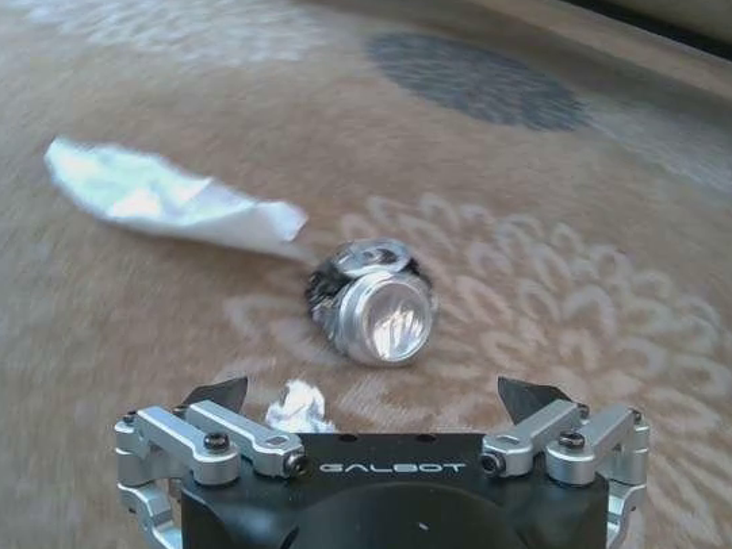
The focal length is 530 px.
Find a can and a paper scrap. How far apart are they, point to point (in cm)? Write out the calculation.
Can: at (375, 310), depth ≈ 31.4 cm
Paper scrap: at (172, 199), depth ≈ 39.7 cm
Difference in the image plane ≈ 16.6 cm
Depth difference = 39.7 - 31.4 = 8.3 cm
Total distance = √(difference in the image plane² + depth difference²) = √(16.6² + 8.3²) = 18.6 cm
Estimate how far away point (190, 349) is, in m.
0.309
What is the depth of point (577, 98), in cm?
88.1
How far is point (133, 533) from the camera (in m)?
0.227
